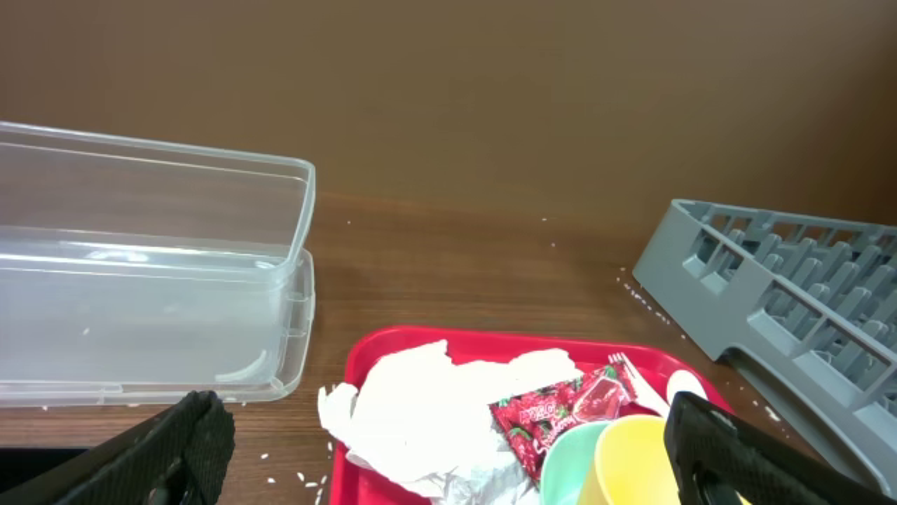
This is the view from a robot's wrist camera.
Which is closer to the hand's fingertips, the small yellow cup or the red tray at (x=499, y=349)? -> small yellow cup
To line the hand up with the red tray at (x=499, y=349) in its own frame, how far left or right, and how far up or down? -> 0.042 m right, then 0.164 m down
